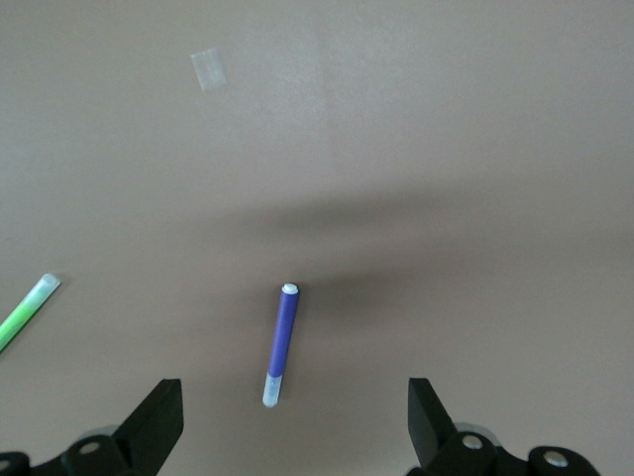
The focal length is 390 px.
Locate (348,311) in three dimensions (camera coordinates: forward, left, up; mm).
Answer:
(371, -27, -67)

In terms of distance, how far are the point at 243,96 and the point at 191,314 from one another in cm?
21.1

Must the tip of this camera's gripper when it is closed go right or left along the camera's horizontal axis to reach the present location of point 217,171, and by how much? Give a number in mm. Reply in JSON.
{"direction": "left", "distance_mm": 81}

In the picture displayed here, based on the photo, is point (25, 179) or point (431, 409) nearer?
point (431, 409)

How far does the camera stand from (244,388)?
0.395 meters

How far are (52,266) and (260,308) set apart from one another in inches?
8.10

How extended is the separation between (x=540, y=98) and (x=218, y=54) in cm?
27.2

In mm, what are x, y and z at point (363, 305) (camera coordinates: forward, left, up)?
(369, -41, -61)

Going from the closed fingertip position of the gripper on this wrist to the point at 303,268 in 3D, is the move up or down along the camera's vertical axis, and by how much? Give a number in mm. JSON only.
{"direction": "up", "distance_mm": 38}

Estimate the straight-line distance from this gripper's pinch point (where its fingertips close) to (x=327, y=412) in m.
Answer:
0.261

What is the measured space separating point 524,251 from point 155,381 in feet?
1.269

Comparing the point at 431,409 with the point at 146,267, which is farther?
the point at 146,267

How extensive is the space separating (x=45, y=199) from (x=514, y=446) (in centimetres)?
53.0

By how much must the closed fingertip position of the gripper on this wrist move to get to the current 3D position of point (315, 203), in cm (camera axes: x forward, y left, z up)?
(18.2, -0.6, 9.7)

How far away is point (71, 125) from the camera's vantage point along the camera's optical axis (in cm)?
33.6

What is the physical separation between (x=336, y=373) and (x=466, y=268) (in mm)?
164

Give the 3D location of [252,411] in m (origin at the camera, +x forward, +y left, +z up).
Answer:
(0.401, 0.071, -0.177)

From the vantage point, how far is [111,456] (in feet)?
0.327

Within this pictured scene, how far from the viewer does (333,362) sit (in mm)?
385

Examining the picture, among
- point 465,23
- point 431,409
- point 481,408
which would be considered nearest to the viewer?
point 431,409

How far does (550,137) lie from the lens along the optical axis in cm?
32.7

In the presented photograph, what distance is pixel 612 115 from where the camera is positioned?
1.053 feet

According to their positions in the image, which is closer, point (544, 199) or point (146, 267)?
point (544, 199)

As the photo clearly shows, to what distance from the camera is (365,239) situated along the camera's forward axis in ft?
1.159

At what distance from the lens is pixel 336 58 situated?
31.7cm

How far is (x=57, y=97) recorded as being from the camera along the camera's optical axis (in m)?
0.331

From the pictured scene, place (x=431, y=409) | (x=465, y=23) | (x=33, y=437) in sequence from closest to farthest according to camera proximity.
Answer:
1. (x=431, y=409)
2. (x=465, y=23)
3. (x=33, y=437)
